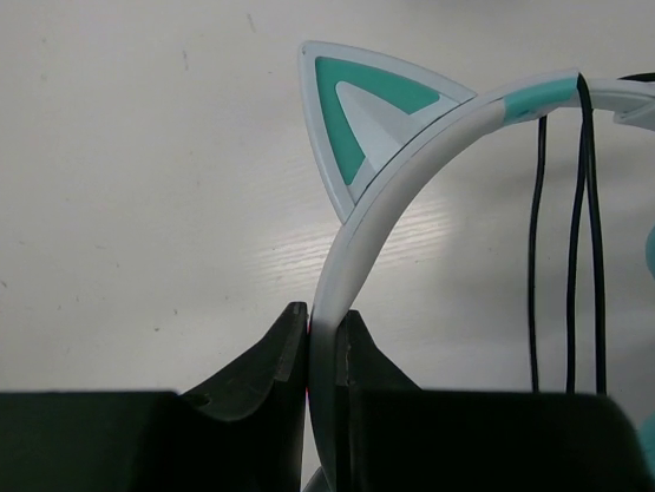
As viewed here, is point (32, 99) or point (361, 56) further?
point (32, 99)

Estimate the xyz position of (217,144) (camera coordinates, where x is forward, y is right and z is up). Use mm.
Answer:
(380, -88, 81)

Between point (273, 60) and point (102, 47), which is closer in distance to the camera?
point (273, 60)

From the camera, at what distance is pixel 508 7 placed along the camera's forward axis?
307mm

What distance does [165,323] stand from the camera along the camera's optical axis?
398 mm

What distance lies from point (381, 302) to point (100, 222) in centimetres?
26.2

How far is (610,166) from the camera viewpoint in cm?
28.8

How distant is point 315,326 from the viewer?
12.3cm

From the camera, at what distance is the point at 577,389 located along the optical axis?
295 mm

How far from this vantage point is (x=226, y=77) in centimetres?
37.6

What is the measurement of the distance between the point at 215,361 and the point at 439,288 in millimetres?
193

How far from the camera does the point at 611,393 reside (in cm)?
28.9

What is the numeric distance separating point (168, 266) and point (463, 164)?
252 mm

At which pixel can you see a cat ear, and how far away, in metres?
(349, 112), 0.131 metres

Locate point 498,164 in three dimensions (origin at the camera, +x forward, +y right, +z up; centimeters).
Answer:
(31.0, 11.5, 5.5)

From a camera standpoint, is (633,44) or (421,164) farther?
(633,44)

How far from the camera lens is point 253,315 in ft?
1.219

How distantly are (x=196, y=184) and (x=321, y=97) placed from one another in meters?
0.277
